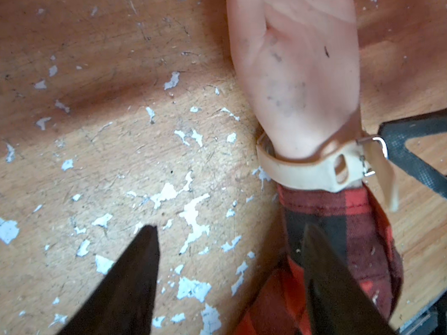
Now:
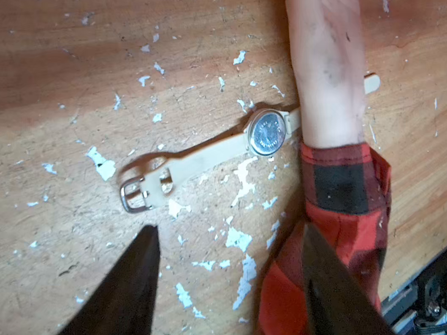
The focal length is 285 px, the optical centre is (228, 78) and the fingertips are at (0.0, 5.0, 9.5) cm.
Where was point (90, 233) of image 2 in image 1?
out of view
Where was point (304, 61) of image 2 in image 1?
[245, 84]
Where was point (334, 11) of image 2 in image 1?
[302, 21]
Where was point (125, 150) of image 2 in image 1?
[28, 206]
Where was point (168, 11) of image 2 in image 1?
[65, 36]
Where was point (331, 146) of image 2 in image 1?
[299, 188]
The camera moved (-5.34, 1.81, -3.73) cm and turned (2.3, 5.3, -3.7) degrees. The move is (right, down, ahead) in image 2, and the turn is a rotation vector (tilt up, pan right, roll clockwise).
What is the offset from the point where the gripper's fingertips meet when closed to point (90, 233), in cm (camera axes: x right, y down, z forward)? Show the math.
In image 1: out of view, so can't triangulate
Estimated depth: about 15.9 cm
Right of the camera: about -7.7 cm
Down from the camera: about 8.2 cm
From the fingertips = (right, down, depth) - fingertips = (-7.7, 8.2, 15.9) - (0.0, 5.0, 9.5) = (-7.7, 3.2, 6.4) cm
Is that point where the fingertips would close? no
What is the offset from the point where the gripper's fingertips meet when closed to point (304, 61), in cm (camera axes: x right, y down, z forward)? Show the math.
In image 1: (245, 84)
Lens distortion: small
Corrected for the turn = (245, 84) rotated by (-2.3, -5.3, 3.7) degrees = (218, 96)
Parallax in x = 218 - 304 = -86 px
Pixels from centre = 218 - 228 = -10 px
Depth = (focal length * move right - pixels from centre * move ahead) / parallax = (285 * (-5.34) - (-10) * (-3.73)) / (-86) = (-1521.9 - 37.3) / (-86) = -1559.2 / (-86) = 18.1 cm
Right of the camera = (x - centre x) * depth / focal length = (304 - 228) * 18.1 / 285 = 4.8 cm
Down from the camera = (y - centre y) * depth / focal length = (61 - 78) * 18.1 / 285 = -1.1 cm
From the fingertips = (right, down, depth) - fingertips = (4.8, -1.1, 18.1) - (0.0, 5.0, 9.5) = (4.8, -6.1, 8.6) cm
Is that point where the fingertips would close? no
